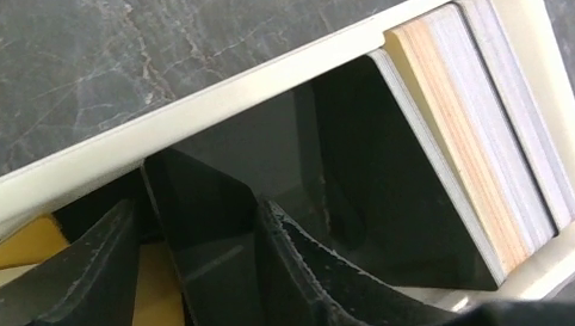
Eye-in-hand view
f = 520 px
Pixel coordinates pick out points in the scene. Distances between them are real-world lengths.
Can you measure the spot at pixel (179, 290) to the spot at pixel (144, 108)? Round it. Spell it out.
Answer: Six centimetres
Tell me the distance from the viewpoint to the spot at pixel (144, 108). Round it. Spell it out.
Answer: Sixteen centimetres
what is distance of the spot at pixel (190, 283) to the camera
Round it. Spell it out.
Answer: Seventeen centimetres
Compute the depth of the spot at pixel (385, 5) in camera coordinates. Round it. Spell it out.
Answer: Twenty-two centimetres
